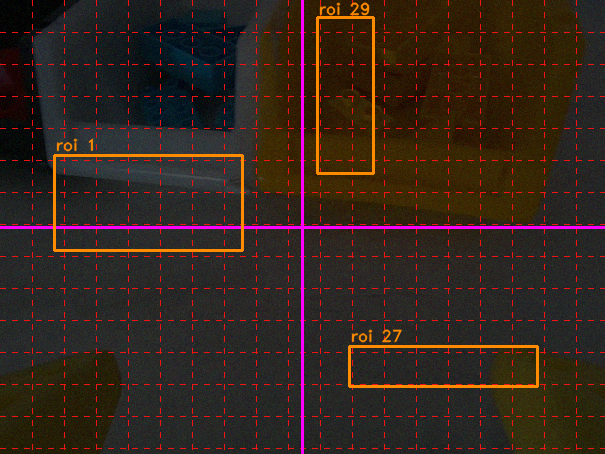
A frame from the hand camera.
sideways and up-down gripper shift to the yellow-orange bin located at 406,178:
1.7 inches to the right, 0.9 inches up
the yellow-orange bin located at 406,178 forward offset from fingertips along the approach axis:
3.3 inches
